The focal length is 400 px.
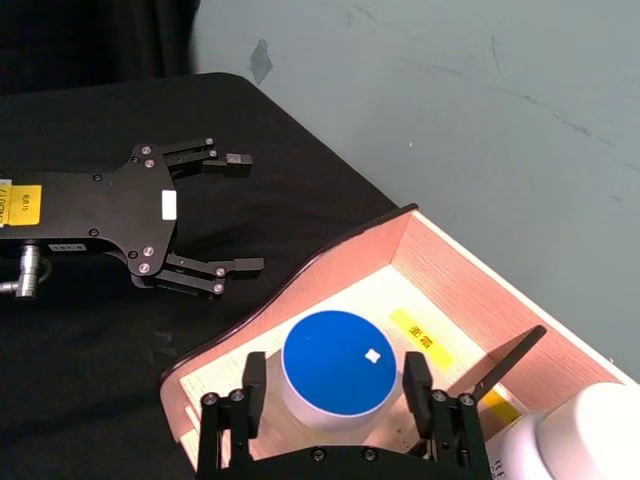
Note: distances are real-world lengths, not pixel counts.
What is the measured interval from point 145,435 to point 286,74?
1.738ft

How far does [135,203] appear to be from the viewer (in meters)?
0.233

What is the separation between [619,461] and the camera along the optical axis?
113 millimetres

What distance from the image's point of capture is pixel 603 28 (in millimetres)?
285

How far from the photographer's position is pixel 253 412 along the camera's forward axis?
13.4cm

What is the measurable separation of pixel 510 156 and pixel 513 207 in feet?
0.166

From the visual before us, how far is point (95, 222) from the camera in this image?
0.728 feet

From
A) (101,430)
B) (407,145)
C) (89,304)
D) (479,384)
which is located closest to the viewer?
(479,384)

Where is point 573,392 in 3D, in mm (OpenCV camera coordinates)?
(144, 86, 220)

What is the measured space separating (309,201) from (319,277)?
251mm

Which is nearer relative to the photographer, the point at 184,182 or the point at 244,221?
the point at 244,221

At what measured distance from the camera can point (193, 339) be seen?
0.328 meters

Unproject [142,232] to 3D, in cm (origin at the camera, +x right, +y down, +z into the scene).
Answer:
(-10.1, -0.4, 22.7)

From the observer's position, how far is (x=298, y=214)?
1.532ft

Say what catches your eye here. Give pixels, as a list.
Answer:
- watermelon frost [337, 363]

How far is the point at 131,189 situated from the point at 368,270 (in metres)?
0.166

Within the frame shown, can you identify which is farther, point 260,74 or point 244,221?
point 260,74

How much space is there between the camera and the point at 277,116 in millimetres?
629
